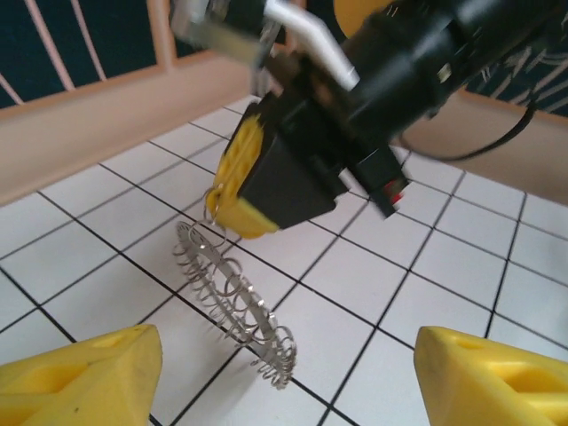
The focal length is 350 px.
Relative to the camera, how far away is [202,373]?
0.328 meters

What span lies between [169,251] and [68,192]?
0.210 m

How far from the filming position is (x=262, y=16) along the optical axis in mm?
133

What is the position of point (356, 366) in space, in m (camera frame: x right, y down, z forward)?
(0.072, 0.148, 0.340)

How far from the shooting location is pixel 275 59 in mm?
193

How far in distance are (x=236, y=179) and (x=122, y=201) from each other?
1.250 feet

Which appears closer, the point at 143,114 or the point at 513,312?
the point at 513,312

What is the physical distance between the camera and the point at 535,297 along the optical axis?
0.415 metres

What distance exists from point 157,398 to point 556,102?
693mm

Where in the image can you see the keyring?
(232, 297)

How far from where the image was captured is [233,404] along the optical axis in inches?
12.12

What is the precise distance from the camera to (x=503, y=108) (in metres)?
0.600

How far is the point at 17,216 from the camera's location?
47.4cm

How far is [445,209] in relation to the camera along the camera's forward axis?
53.7cm

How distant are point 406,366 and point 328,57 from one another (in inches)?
12.11

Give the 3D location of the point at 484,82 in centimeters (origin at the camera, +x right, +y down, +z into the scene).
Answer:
(34.8, -22.9, 59.9)

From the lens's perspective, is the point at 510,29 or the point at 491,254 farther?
the point at 491,254

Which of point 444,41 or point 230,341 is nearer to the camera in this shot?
point 444,41
